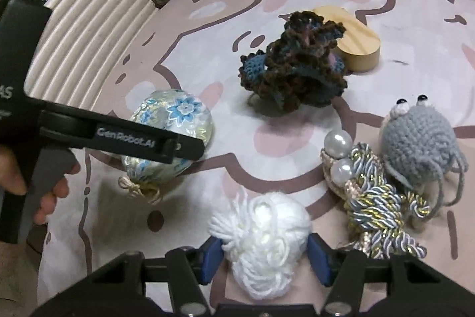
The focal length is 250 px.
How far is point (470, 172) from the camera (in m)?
0.15
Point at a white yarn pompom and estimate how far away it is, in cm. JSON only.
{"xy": [263, 232], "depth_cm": 12.7}
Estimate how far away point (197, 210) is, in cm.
20.1
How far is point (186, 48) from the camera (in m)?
0.29
